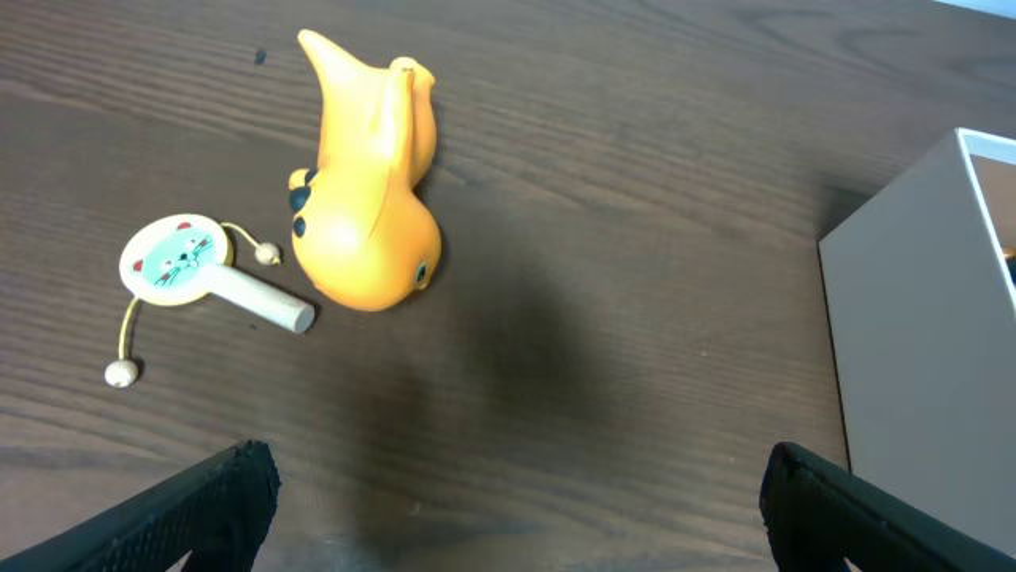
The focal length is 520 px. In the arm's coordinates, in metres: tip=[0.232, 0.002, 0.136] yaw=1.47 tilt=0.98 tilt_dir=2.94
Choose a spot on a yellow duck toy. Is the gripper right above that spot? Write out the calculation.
Yellow duck toy: pixel (365, 228)
Where the gripper would land: (456, 532)
Offset right in the picture ≈ -0.048 m
Offset up in the picture ≈ 0.111 m
Picture right, in the arm's axes = (cos(yaw), sin(yaw)) = (cos(1.47), sin(1.47)) = (0.101, 0.995)
Picture up, in the arm's axes = (-sin(yaw), cos(yaw)) = (-0.995, 0.101)
Move = offset right × picture right + offset up × picture up = -0.048 × (0.101, 0.995) + 0.111 × (-0.995, 0.101) = (-0.115, -0.037) m
New position = tip + move = (0.232, 0.002) + (-0.115, -0.037) = (0.117, -0.035) m
Distance to move = √((-0.115)² + (-0.037)²) = 0.121 m
Lined up (within 0.02 m)? 0.121 ≥ 0.02, so no
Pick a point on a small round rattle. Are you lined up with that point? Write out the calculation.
Small round rattle: pixel (178, 255)
Where the gripper would land: (456, 532)
Offset right in the picture ≈ -0.148 m
Offset up in the picture ≈ 0.123 m
Picture right, in the arm's axes = (cos(yaw), sin(yaw)) = (cos(1.47), sin(1.47)) = (0.101, 0.995)
Picture up, in the arm's axes = (-sin(yaw), cos(yaw)) = (-0.995, 0.101)
Move = offset right × picture right + offset up × picture up = -0.148 × (0.101, 0.995) + 0.123 × (-0.995, 0.101) = (-0.137, -0.135) m
New position = tip + move = (0.232, 0.002) + (-0.137, -0.135) = (0.095, -0.133) m
Distance to move = √((-0.137)² + (-0.135)²) = 0.192 m
Lined up (within 0.02 m)? 0.192 ≥ 0.02, so no
